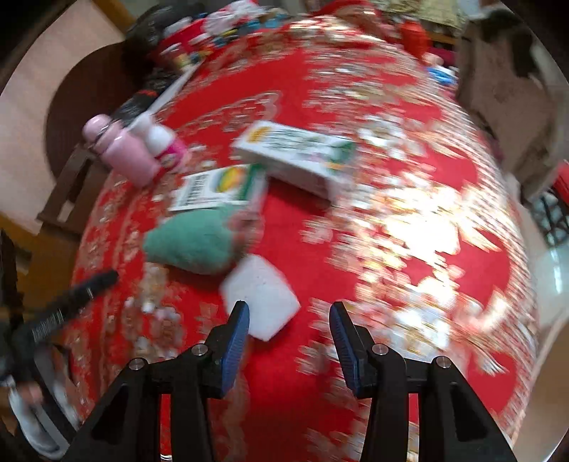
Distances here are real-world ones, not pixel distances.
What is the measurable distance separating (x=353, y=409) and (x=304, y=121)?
0.304 meters

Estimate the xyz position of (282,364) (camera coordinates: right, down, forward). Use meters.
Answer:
(-0.003, 0.085, 0.150)

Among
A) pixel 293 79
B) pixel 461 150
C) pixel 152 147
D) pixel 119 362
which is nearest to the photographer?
pixel 461 150

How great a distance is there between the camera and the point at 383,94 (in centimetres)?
22.4

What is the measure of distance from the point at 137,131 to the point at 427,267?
36.5cm

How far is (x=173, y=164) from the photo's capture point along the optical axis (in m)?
0.279

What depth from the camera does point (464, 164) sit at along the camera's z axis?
15.4 centimetres

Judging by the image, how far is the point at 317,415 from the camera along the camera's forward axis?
0.127 meters

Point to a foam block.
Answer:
[260,299]

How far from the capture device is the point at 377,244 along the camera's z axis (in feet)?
0.525

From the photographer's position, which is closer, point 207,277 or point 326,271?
point 326,271

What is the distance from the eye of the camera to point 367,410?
11.7 cm

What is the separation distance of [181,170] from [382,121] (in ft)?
0.946

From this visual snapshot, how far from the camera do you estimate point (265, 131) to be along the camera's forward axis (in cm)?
19.4

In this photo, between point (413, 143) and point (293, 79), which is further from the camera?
point (293, 79)

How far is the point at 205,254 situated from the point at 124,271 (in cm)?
21.2

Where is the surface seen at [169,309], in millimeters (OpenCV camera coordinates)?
(-123, 60, 204)

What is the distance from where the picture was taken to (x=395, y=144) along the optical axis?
0.614 feet
